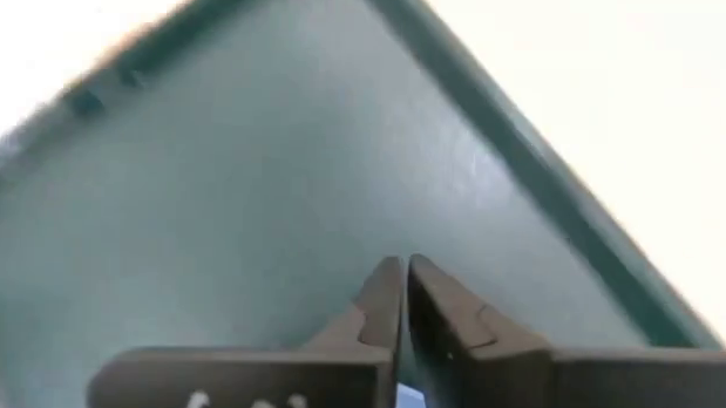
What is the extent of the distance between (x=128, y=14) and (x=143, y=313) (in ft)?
0.66

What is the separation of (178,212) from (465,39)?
7.99 inches

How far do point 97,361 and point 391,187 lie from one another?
205mm

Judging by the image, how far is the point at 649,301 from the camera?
0.18 m

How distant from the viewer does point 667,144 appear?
20.3 centimetres

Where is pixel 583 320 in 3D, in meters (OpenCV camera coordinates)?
(0.112, 0.059, 0.191)

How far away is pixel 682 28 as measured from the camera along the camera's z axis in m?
0.21

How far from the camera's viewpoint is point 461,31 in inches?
9.04

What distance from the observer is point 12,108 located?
0.27m

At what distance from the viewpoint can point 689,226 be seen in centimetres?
19.5

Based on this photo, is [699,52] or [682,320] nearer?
[682,320]

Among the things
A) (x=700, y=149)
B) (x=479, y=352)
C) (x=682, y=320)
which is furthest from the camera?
(x=700, y=149)

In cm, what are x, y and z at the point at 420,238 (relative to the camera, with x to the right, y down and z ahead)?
(3.2, 1.9, 21.0)

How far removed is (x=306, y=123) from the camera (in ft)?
0.76

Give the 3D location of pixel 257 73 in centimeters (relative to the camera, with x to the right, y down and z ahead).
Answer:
(-6.6, -8.2, 24.1)

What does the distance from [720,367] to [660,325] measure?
192 millimetres

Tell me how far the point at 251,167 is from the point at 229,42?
86 millimetres

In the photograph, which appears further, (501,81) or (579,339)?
(501,81)

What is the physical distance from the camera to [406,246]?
0.21m

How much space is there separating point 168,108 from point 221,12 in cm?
7.0

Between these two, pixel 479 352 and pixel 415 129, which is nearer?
pixel 479 352

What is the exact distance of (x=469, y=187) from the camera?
0.689 feet

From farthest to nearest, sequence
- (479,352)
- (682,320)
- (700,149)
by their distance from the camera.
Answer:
(700,149), (682,320), (479,352)
